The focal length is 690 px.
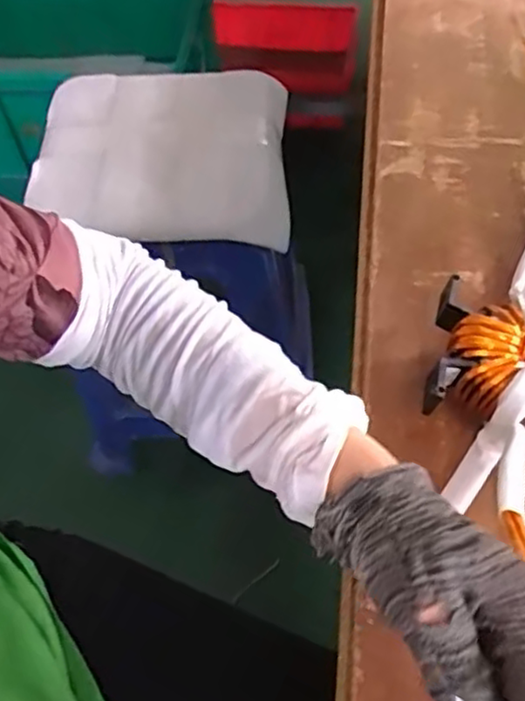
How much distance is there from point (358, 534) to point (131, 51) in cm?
141.6

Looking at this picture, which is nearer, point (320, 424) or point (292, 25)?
point (320, 424)

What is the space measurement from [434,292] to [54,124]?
63.4cm

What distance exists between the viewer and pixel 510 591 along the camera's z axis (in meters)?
0.27

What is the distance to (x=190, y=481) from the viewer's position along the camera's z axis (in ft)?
3.93

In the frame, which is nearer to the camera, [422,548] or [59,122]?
[422,548]

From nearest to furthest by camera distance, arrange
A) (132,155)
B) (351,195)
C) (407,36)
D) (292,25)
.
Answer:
(407,36)
(132,155)
(351,195)
(292,25)

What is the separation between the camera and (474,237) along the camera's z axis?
1.774 feet

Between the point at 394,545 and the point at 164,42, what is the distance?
139.6 centimetres

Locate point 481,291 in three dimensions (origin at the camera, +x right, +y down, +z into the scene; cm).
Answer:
(16.5, -4.4, 52.2)

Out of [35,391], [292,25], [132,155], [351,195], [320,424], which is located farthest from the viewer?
[292,25]

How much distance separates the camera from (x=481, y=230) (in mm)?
548

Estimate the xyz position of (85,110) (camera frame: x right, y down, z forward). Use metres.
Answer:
(-0.232, -0.312, 0.919)

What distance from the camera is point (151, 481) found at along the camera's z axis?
1198 mm

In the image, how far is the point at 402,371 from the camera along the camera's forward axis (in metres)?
0.47

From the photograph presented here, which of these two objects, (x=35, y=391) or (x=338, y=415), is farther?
(x=35, y=391)

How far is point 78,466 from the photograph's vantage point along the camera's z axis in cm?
119.7

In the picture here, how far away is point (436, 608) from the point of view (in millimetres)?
264

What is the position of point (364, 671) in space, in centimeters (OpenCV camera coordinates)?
(5.7, 17.8, 37.3)

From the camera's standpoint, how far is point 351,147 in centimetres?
160.0

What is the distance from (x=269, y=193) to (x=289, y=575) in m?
0.64

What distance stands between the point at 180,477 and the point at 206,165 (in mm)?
565

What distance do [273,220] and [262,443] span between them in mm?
517
